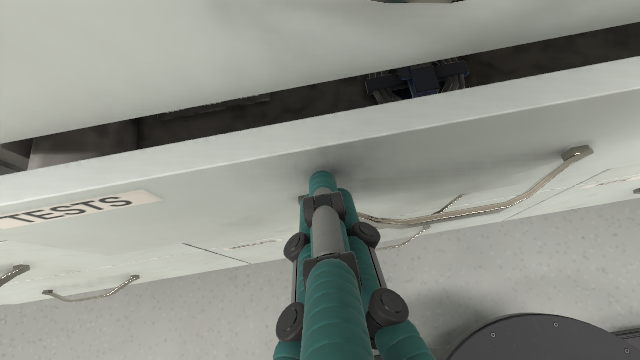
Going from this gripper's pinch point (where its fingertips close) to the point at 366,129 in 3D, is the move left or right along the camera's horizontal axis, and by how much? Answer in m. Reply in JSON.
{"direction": "right", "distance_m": 0.020}

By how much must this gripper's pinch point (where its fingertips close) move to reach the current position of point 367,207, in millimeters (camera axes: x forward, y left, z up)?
(99, -39, -11)

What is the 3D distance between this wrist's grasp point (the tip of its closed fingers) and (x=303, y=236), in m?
0.032

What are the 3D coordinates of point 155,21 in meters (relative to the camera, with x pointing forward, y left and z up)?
(0.113, 0.060, 0.058)

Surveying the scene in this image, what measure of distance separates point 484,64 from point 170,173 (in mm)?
306

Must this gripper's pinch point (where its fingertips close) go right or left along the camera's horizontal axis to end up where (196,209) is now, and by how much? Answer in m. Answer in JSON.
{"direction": "left", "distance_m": 0.087}

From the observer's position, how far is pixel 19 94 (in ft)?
0.446

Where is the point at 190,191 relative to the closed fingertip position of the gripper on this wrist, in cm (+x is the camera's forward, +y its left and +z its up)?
(0.3, 7.8, 0.7)

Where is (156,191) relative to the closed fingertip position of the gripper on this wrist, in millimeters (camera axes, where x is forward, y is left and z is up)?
(-5, 94, 7)

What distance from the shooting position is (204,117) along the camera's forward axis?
1.046 ft

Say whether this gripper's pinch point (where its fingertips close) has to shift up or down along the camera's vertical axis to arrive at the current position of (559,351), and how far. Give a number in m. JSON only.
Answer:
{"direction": "down", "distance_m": 0.266}

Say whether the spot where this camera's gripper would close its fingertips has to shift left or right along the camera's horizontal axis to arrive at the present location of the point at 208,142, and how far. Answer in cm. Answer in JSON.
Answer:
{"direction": "left", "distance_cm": 6.1}

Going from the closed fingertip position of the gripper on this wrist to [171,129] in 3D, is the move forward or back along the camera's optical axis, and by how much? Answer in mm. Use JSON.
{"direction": "forward", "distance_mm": 142}

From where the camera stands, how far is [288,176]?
0.180 metres

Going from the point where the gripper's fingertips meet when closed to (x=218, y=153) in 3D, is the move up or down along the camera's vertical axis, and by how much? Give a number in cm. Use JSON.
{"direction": "up", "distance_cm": 2.7}

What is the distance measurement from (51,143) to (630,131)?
0.388m

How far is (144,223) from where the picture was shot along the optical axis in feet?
0.721

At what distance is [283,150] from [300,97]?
178 millimetres

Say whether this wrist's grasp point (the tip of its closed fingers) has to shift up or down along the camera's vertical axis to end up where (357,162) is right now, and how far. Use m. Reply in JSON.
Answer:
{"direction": "up", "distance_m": 0.023}

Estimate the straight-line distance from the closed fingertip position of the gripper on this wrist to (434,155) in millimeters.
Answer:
72
